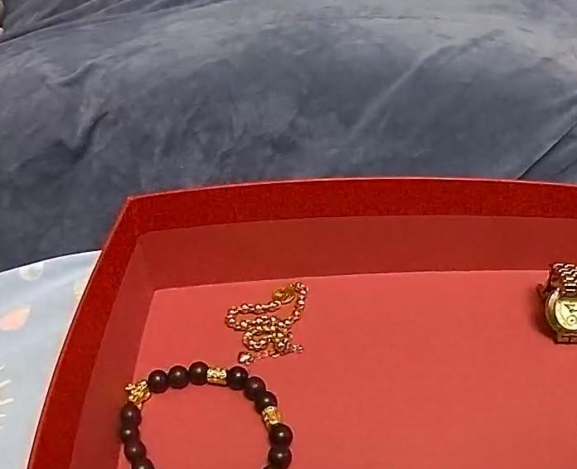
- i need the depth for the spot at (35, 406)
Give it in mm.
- Around 182 mm.
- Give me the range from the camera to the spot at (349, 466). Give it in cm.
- That's 15.3 cm.
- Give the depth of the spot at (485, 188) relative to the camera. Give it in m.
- 0.207 m or so.
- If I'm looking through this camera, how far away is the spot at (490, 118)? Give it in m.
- 0.621 m.
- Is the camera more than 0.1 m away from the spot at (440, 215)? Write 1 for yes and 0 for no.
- 1
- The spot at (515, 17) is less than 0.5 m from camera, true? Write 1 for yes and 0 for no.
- 0
